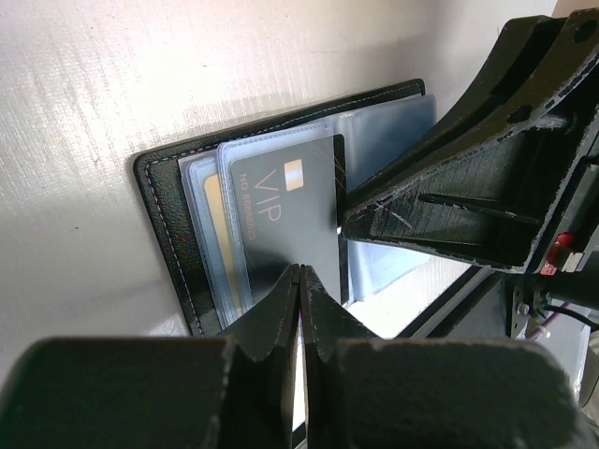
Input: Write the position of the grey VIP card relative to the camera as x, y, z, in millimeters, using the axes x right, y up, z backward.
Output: (-6, 16, -138)
